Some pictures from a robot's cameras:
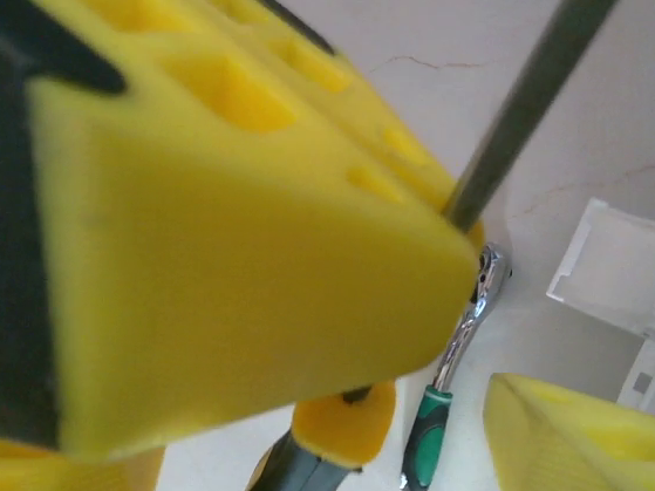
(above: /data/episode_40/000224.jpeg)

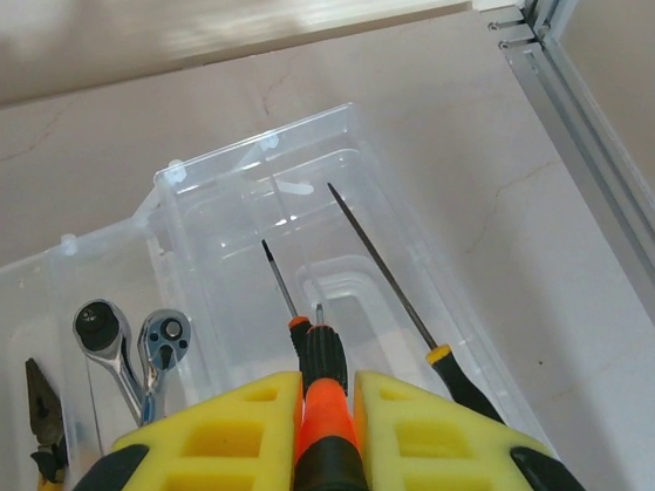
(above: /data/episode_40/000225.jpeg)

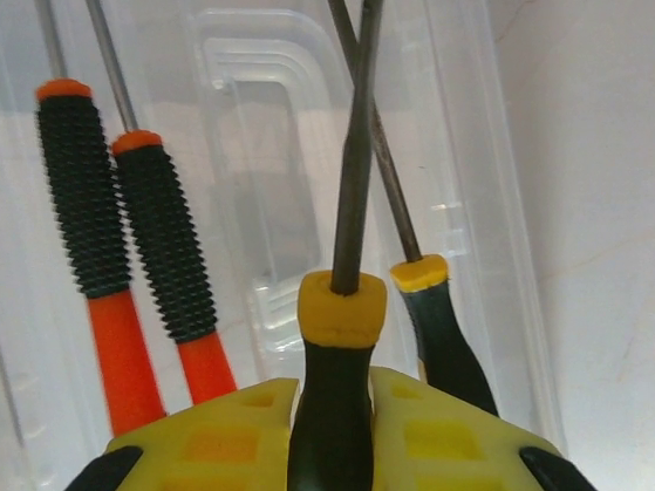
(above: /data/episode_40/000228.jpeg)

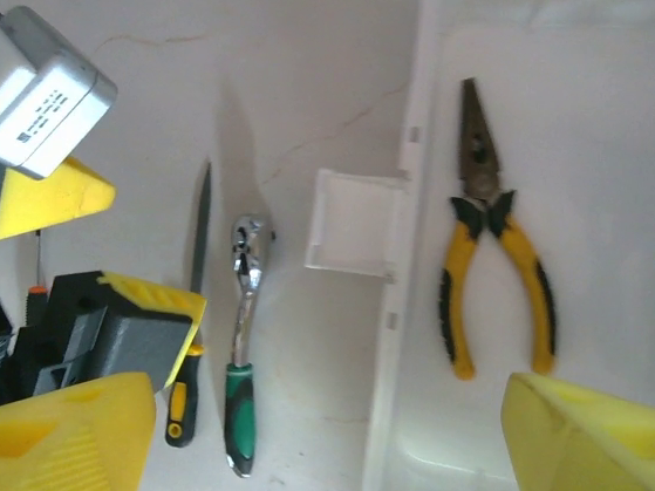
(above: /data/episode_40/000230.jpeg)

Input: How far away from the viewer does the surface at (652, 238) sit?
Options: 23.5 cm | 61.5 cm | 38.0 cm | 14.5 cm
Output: 23.5 cm
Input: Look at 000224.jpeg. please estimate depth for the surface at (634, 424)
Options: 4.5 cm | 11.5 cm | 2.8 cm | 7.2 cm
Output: 7.2 cm
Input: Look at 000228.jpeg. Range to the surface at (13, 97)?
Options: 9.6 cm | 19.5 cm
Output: 19.5 cm
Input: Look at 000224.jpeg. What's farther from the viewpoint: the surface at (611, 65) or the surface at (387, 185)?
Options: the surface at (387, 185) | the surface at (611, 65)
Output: the surface at (611, 65)
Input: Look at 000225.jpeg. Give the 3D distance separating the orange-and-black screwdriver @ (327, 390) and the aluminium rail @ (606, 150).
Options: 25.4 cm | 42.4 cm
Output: 42.4 cm
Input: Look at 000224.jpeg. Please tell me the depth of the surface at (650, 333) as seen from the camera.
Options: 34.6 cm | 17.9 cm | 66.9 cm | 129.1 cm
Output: 17.9 cm
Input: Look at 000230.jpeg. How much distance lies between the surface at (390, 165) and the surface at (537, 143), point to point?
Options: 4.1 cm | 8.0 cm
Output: 8.0 cm
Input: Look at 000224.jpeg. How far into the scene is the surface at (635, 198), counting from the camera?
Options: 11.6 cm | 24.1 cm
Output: 24.1 cm
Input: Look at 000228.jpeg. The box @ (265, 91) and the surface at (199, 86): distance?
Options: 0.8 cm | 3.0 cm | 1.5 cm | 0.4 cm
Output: 3.0 cm
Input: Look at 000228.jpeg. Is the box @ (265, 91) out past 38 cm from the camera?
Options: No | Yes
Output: No
